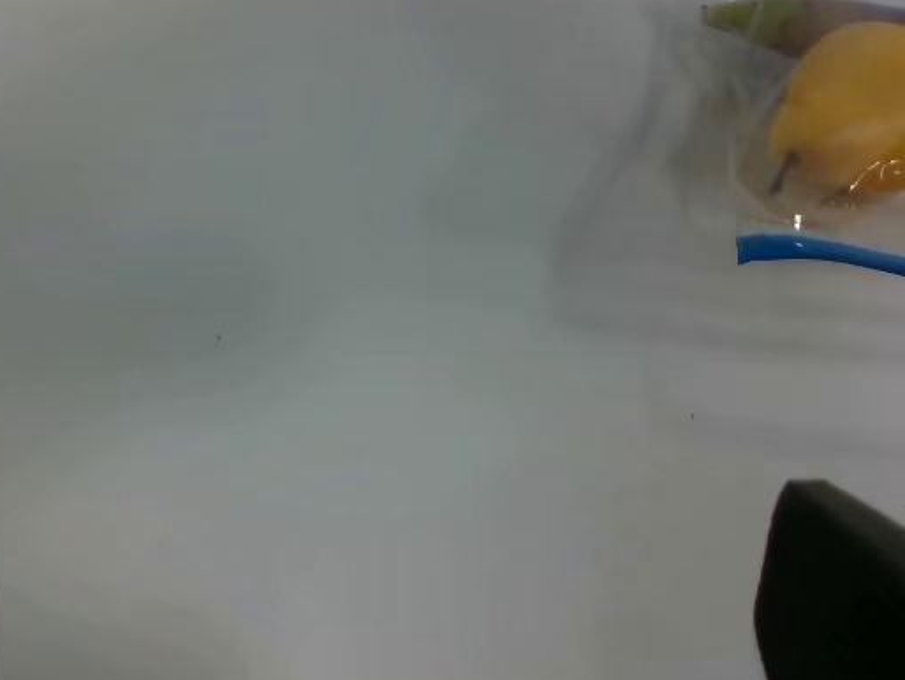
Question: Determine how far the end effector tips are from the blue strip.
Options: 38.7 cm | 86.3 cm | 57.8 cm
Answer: 38.7 cm

